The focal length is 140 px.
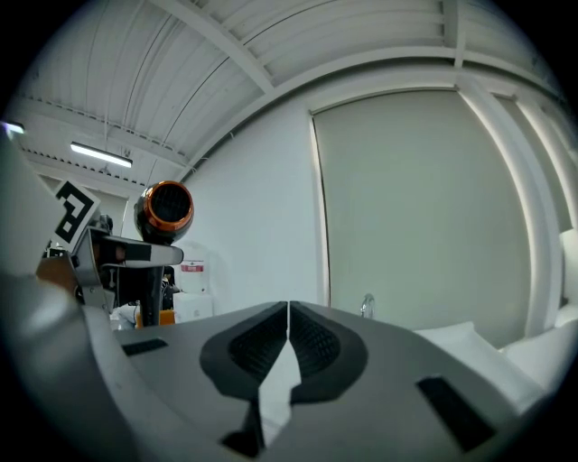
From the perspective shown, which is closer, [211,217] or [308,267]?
[308,267]

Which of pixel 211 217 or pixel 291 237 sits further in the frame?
pixel 211 217

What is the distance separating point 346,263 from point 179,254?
75.4 centimetres

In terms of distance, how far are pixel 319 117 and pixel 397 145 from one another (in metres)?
0.716

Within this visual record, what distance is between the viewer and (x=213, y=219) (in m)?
1.228

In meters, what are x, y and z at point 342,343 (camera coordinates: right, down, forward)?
(0.024, 0.051, 0.050)

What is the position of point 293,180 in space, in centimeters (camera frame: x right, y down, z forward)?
(1.8, -32.8, 84.4)

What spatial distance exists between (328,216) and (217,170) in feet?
4.483

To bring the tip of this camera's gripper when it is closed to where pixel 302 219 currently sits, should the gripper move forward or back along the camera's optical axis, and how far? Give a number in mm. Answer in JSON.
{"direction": "forward", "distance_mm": 659}

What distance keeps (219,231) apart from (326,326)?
1268mm

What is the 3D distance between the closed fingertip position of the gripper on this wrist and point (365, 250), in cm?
71.9

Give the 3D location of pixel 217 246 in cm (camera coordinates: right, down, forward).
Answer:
(-64.9, 13.3, 112.3)

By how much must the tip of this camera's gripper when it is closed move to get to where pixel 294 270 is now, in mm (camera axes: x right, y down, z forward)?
(32, 159, 627)

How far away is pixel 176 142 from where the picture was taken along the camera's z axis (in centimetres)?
139.0

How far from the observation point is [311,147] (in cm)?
84.8

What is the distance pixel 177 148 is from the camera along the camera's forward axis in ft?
4.903

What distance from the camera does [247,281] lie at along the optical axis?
0.885 m

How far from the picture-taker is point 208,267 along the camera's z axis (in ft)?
3.750

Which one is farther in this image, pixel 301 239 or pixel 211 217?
pixel 211 217

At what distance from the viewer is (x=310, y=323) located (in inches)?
2.94

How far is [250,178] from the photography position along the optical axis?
3.461 ft

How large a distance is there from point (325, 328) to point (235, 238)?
1.050 meters

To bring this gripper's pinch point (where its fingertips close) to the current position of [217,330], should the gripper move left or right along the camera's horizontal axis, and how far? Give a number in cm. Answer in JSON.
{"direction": "left", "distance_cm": 3.1}

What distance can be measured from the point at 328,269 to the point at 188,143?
2.324 meters

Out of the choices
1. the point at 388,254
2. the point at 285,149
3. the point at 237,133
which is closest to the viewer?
the point at 388,254

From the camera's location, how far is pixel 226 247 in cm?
105.6

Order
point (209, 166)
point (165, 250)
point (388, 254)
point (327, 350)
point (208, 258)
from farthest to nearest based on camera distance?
point (209, 166) > point (208, 258) > point (388, 254) > point (165, 250) > point (327, 350)
